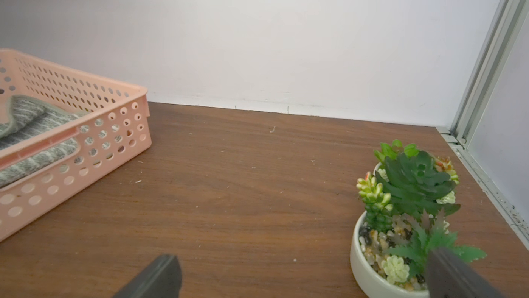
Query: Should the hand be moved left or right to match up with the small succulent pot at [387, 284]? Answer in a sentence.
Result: The side of the gripper that the small succulent pot at [387, 284] is on is the right.
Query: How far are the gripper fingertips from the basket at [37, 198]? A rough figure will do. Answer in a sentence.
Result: From the end effector fingertips to the basket at [37, 198] it is 29 cm.
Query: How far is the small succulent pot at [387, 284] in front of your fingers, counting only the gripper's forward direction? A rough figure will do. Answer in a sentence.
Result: Only counting the approach direction, the small succulent pot at [387, 284] is forward of the fingertip plane by 6 cm.
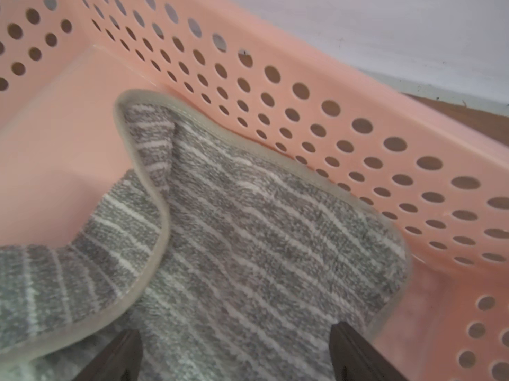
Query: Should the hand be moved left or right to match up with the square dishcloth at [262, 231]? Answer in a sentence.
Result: The side of the gripper that the square dishcloth at [262, 231] is on is the right.
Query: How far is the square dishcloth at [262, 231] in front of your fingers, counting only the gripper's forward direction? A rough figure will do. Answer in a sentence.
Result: Only counting the approach direction, the square dishcloth at [262, 231] is forward of the fingertip plane by 5 cm.
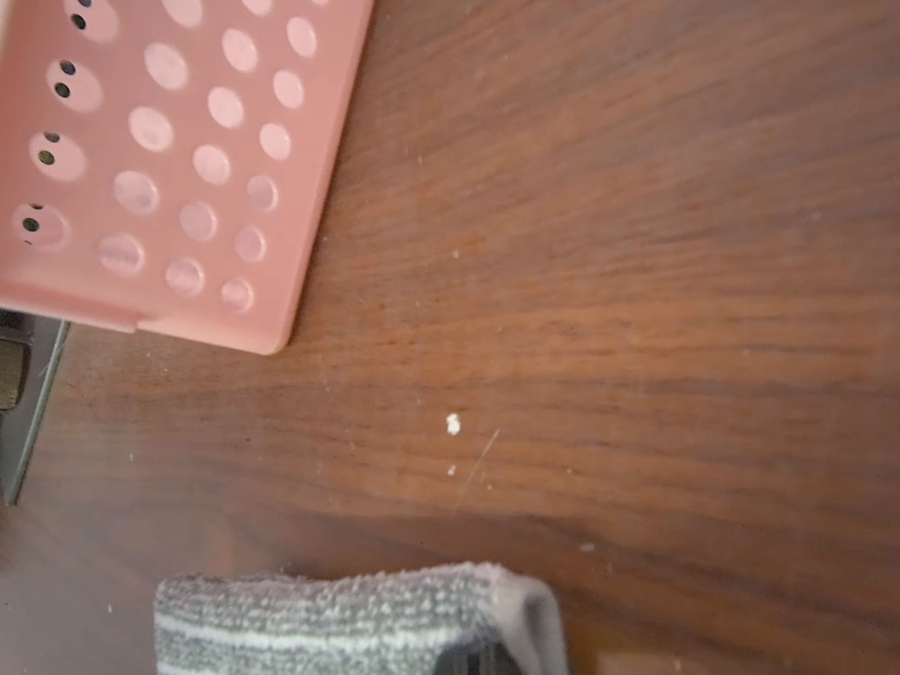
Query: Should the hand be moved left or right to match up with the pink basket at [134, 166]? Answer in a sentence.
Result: The side of the gripper that the pink basket at [134, 166] is on is the left.
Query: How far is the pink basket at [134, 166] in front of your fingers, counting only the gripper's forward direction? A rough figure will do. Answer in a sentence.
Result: Only counting the approach direction, the pink basket at [134, 166] is forward of the fingertip plane by 7 cm.
